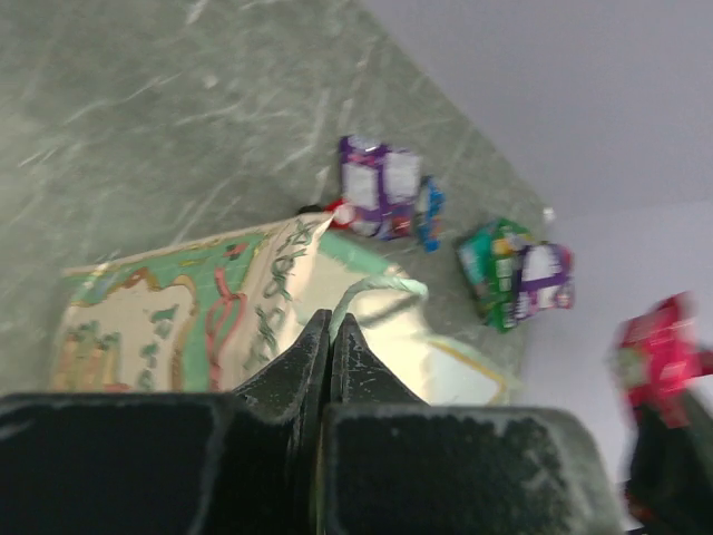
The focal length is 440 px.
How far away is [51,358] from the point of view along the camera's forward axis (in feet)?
1.25

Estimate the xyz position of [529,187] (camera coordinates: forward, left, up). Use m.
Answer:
(0.980, -0.393, 0.186)

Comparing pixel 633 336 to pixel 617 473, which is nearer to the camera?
pixel 633 336

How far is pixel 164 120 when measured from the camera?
1.497ft

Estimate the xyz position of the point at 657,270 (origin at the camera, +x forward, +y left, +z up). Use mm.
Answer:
(847, -594, 0)

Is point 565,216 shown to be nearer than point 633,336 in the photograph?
No

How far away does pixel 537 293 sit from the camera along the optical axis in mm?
720

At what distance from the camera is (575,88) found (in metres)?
0.69

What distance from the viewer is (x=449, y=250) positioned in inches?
30.30

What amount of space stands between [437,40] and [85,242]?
1.916 feet

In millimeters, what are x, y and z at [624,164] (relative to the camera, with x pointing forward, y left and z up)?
(820, -511, 201)

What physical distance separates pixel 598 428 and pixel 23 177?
939 mm

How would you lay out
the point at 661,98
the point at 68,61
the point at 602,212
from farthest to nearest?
the point at 602,212
the point at 661,98
the point at 68,61

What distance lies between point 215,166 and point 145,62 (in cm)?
12.3

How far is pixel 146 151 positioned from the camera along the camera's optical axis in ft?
1.46

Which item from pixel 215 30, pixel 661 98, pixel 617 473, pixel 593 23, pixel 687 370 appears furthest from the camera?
pixel 617 473

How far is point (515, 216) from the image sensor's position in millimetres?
933

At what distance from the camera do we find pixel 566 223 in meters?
1.03

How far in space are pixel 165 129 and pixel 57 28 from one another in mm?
121

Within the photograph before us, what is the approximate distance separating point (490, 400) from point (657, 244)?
53.9 centimetres

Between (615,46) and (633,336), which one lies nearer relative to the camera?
(633,336)

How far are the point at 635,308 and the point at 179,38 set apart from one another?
0.89 metres

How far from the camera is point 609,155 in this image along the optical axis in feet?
2.66
